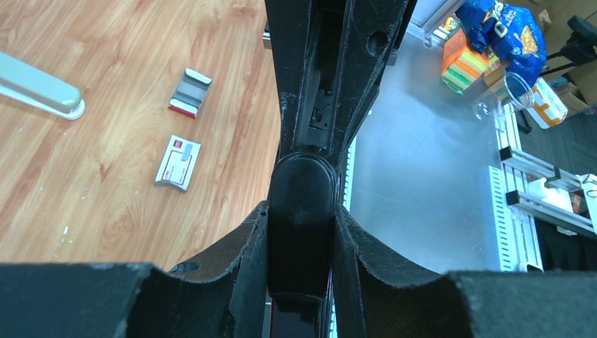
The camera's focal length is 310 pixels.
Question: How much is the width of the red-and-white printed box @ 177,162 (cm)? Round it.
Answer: 4 cm.

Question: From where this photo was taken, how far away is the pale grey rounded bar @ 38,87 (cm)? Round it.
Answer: 33 cm.

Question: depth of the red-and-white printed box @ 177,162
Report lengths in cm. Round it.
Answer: 39 cm.

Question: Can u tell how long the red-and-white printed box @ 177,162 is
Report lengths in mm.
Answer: 64 mm.

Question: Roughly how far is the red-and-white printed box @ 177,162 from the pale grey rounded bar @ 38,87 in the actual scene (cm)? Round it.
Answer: 16 cm.

